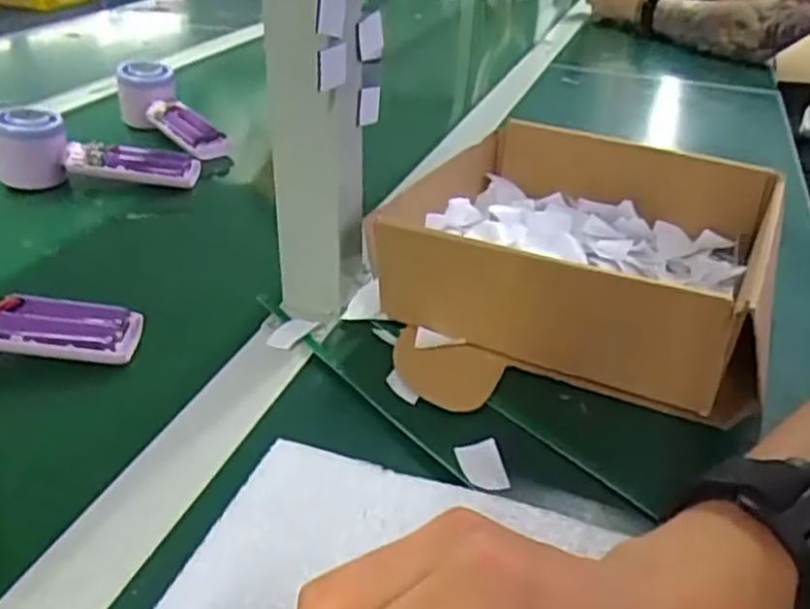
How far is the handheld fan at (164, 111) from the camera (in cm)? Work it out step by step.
Edges: (122, 62), (203, 160)
Real size ≈ 12.6 cm
Apparent size = √((203 − 122)² + (160 − 62)²) = 127 px
Focal length ≈ 750 px
Depth = focal length × real size / apparent size = 750 × 12.6 / 127 = 74.4 cm
